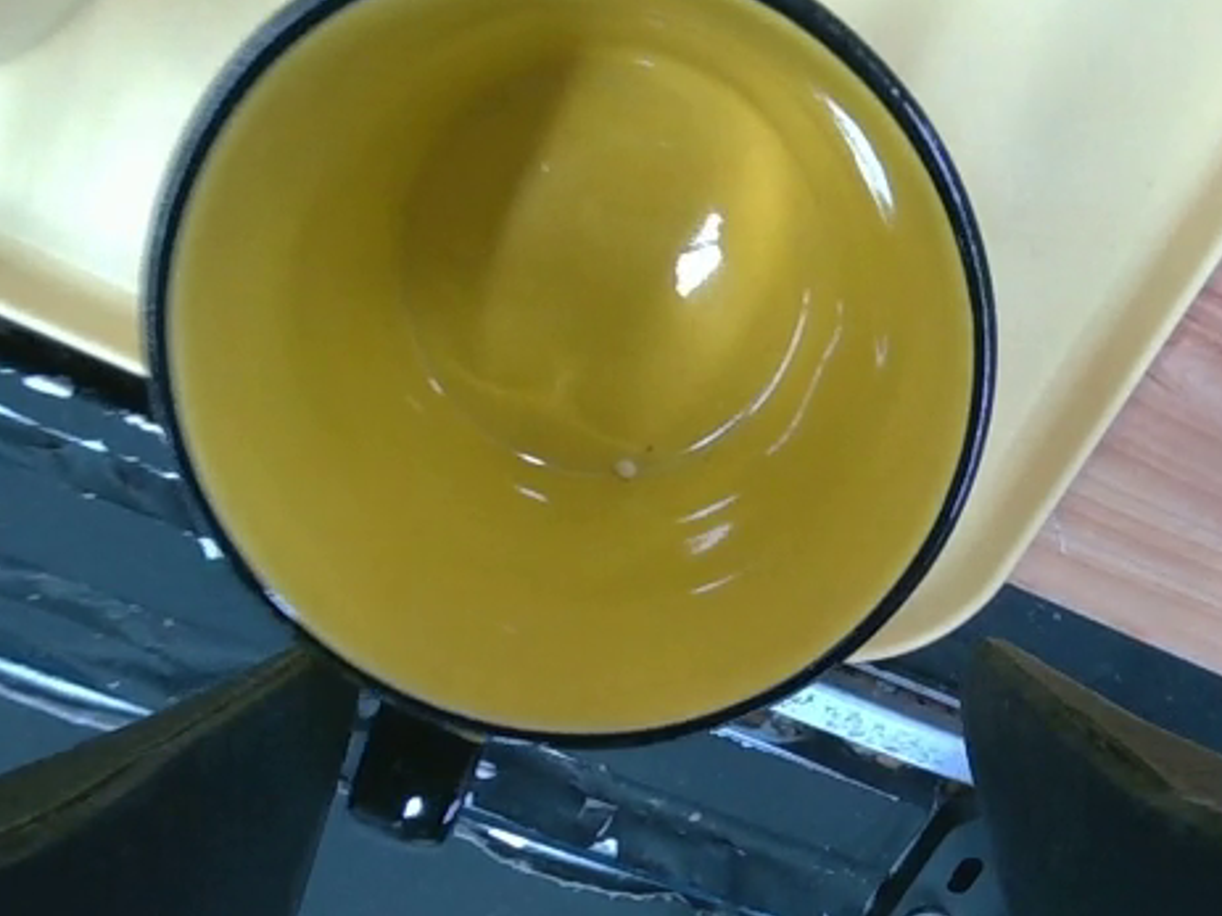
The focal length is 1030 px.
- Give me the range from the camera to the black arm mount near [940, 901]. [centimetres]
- ~24.4 centimetres
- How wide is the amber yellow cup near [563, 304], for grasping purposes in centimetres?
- ~8.6 centimetres
